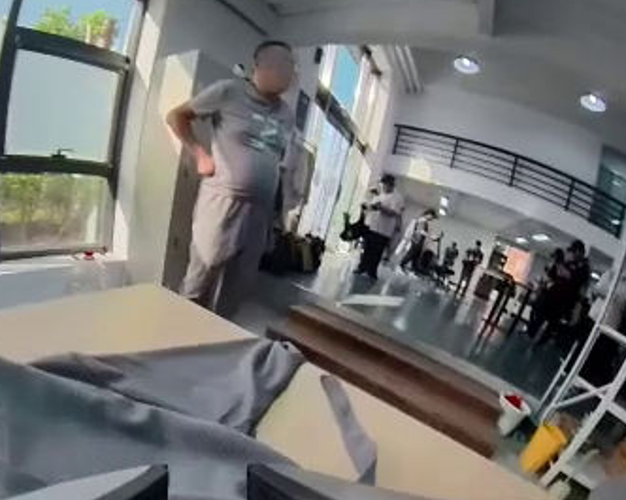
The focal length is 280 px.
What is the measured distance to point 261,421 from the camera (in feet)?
0.878

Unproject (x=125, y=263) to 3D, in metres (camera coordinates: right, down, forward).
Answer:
(-1.336, 0.036, 1.778)

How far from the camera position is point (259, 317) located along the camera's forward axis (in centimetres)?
229.8

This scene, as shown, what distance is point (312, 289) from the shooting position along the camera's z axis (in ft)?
9.003

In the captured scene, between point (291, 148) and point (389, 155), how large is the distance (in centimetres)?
510.9

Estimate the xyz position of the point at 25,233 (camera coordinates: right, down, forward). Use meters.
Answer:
(-1.852, -0.255, 1.296)

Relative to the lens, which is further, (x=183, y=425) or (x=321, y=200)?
(x=321, y=200)

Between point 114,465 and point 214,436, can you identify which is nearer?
point 114,465

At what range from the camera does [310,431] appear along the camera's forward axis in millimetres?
282

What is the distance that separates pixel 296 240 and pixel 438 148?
536.9cm

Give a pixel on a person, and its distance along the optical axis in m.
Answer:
(247, 157), 1.284 m

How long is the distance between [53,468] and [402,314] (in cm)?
300.0

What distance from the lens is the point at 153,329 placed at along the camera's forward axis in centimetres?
37.4

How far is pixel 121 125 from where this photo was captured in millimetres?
1786

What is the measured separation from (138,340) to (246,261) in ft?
3.632

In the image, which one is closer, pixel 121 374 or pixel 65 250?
pixel 121 374

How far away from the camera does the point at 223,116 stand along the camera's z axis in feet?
4.134

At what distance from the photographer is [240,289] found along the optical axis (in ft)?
4.995
